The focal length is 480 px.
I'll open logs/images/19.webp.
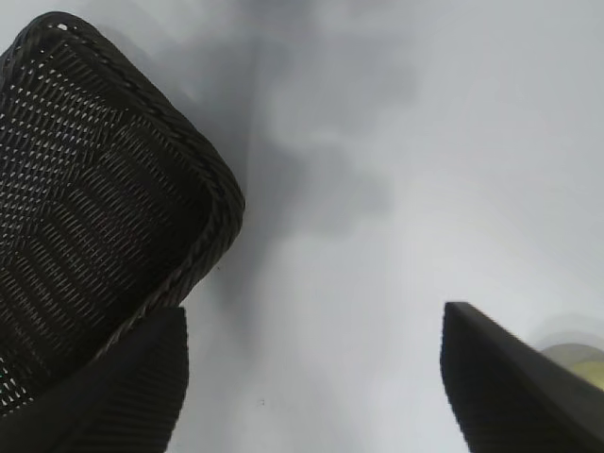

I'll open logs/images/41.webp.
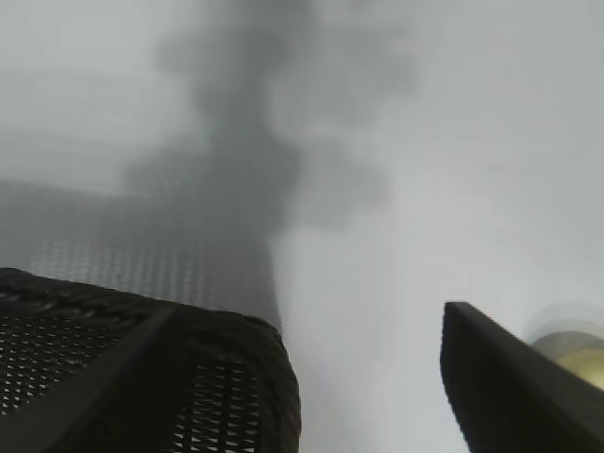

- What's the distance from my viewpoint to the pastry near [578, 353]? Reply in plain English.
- The camera is separated from the pastry near [578, 353] by 12.1 inches.
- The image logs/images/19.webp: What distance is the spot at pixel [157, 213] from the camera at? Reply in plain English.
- The camera sees the spot at pixel [157, 213] at a depth of 15.1 inches.
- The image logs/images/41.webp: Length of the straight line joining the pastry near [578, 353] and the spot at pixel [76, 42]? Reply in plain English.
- Measured point to point, the pastry near [578, 353] and the spot at pixel [76, 42] are 17.6 inches apart.
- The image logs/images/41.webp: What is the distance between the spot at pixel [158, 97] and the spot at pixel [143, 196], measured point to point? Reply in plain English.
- The estimated distance from the spot at pixel [143, 196] to the spot at pixel [158, 97] is 3.2 inches.
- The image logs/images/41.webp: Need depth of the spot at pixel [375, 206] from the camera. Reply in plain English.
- The spot at pixel [375, 206] is at a depth of 13.8 inches.
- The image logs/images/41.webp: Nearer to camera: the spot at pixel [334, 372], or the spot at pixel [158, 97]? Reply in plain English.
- For the spot at pixel [334, 372] versus the spot at pixel [158, 97], closer to the camera is the spot at pixel [334, 372].
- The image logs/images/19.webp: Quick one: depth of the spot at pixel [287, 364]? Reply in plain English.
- The spot at pixel [287, 364] is at a depth of 13.9 inches.
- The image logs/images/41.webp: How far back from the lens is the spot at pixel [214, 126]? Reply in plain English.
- Looking through the camera, the spot at pixel [214, 126] is about 15.2 inches away.
